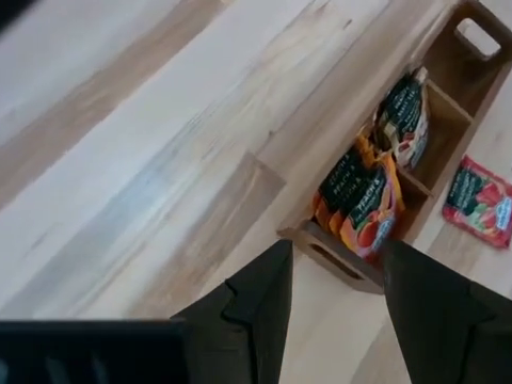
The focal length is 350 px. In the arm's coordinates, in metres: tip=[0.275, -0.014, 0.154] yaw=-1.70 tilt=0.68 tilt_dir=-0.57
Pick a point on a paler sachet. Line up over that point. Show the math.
Paler sachet: at (404, 112)
Going straight down, the gripper lands at: (252, 272)
Gap right in the image ~ 0.092 m
Gap up in the image ~ 0.109 m
Image right, in the arm's axes = (cos(yaw), sin(yaw)) = (cos(-1.70), sin(-1.70)) = (-0.129, -0.992)
Image up, in the arm's axes = (-sin(yaw), cos(yaw)) = (0.992, -0.129)
Move = gap right * image right + gap up * image up = 0.092 * (-0.129, -0.992) + 0.109 * (0.992, -0.129) = (0.096, -0.105) m
Goal = tip + move = (0.275, -0.014) + (0.096, -0.105) = (0.371, -0.119) m
Distance to move = sqrt(0.096**2 + (-0.105)**2) = 0.142 m
Lined up before moving (within 0.02 m)? 0.142 >= 0.02, so no
